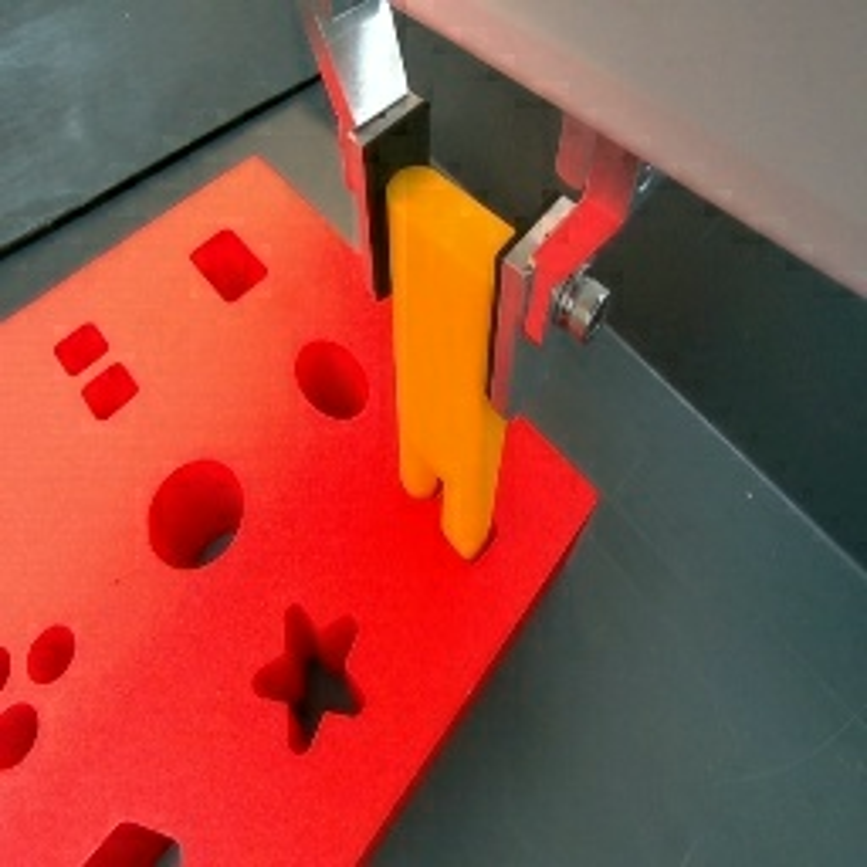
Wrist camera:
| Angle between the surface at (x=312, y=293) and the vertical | 88° |
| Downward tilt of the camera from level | 56° |
